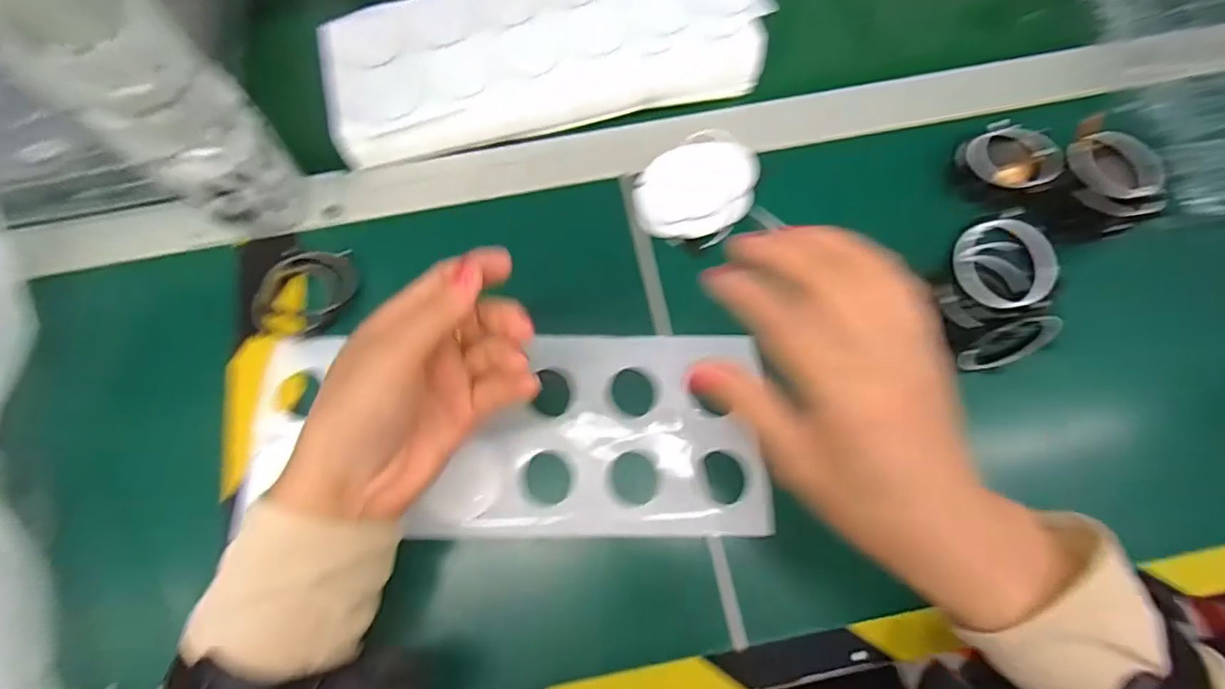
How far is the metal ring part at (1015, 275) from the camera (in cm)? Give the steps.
Edges: (951, 264), (1059, 264)
Actual size ≈ 5.4 cm
Size in the image = 1059 − 951 = 108 px
Focal length ≈ 540 px
Depth = focal length × actual size / size in the image = 540 × 5.4 / 108 = 27.0 cm
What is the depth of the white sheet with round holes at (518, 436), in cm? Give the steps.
Edges: (238, 486), (771, 486)
Actual size ≈ 28.9 cm
Size in the image = 771 − 238 = 533 px
Depth = focal length × actual size / size in the image = 540 × 28.9 / 533 = 29.3 cm
